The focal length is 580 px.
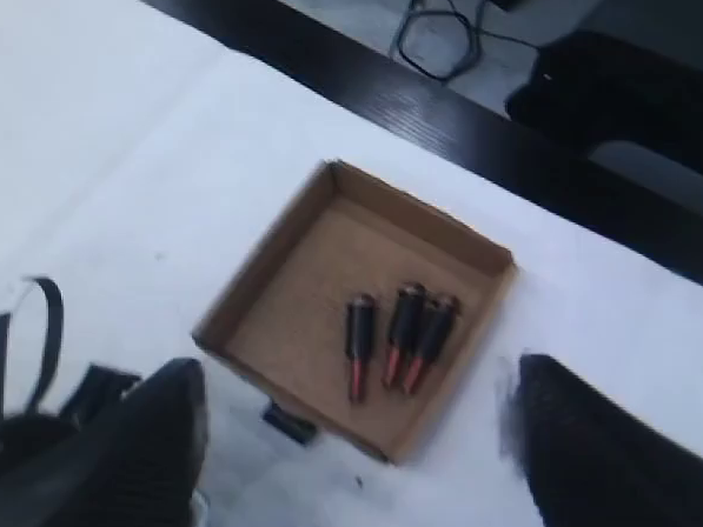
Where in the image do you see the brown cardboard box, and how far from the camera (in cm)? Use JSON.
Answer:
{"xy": [279, 291], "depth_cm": 41.0}

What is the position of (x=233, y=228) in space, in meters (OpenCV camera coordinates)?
(-0.087, -0.026, 0.427)

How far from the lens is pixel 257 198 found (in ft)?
1.426

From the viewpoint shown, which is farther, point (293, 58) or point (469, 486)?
point (293, 58)

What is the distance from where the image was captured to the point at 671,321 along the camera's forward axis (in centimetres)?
40.0

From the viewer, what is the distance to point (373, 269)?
16.29 inches

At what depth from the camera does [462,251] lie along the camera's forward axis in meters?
0.401

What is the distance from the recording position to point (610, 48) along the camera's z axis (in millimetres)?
815

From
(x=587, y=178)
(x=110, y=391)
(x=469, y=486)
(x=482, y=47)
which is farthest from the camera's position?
(x=482, y=47)

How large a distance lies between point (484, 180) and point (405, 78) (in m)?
0.110

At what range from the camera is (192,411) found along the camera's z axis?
0.111m

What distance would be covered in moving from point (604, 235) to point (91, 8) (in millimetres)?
460

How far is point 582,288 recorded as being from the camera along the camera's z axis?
0.408 metres

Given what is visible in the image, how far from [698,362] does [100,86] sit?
491mm

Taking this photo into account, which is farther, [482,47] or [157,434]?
[482,47]

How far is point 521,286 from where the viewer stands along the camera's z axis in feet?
1.345

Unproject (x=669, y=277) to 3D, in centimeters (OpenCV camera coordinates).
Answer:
(22.6, 0.9, 40.9)

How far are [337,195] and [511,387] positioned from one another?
183 mm
